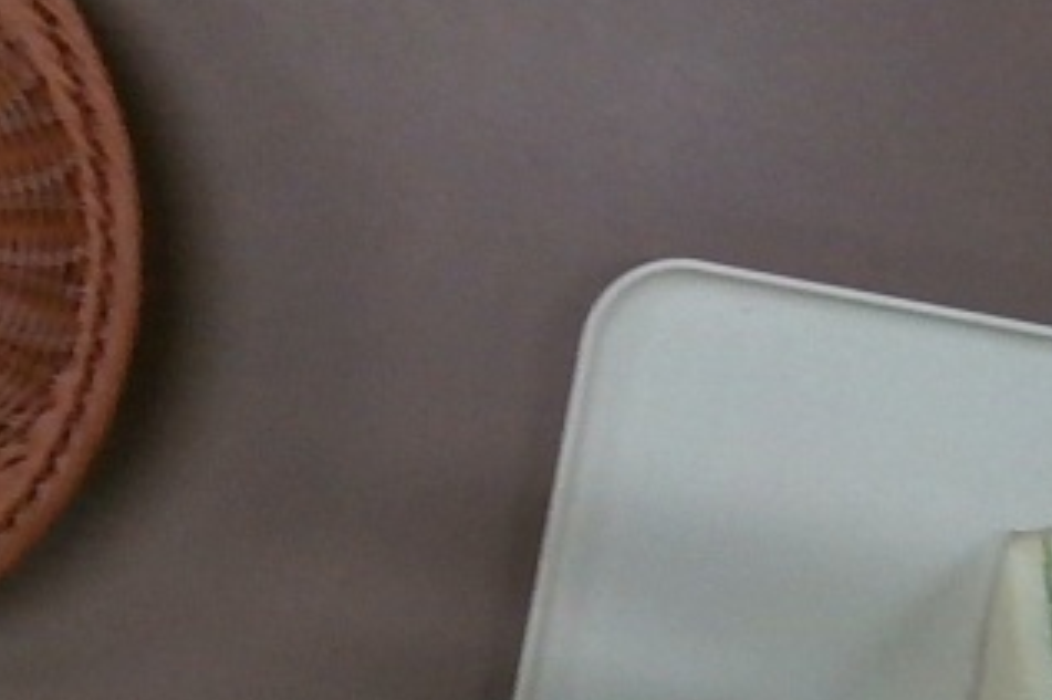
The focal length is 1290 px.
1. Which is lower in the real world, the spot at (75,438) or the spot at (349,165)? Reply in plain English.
The spot at (349,165) is lower.
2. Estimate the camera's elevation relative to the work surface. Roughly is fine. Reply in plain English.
It's 0.46 metres up.
